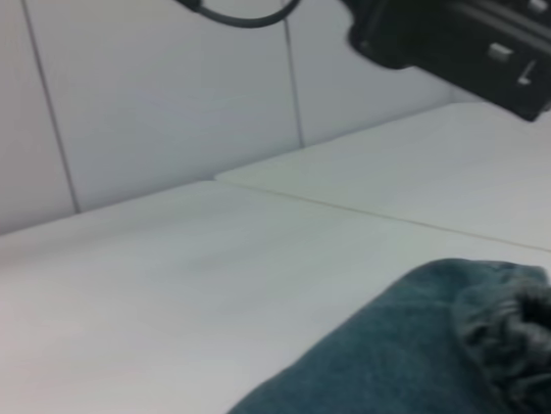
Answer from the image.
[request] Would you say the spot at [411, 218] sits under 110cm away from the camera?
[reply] Yes.
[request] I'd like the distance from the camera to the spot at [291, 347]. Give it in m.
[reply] Around 0.401m.
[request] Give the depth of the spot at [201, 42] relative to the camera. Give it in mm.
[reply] I'd estimate 881mm.
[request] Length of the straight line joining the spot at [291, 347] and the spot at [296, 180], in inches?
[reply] Around 18.4in, point to point.
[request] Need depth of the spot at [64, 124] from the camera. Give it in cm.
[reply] It's about 80.3cm away.
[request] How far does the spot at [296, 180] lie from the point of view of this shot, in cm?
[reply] 85.0cm.
